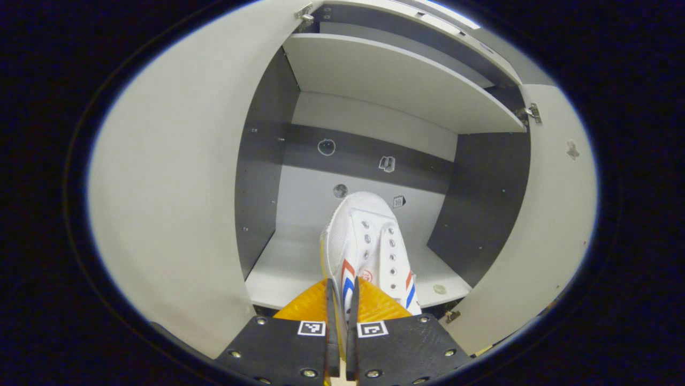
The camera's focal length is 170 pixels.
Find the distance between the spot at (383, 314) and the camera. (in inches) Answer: 2.9
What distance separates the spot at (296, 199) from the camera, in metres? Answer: 0.316
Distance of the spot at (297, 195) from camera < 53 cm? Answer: yes
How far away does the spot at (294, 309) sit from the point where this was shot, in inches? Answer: 3.0
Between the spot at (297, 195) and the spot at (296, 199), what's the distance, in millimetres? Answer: 9
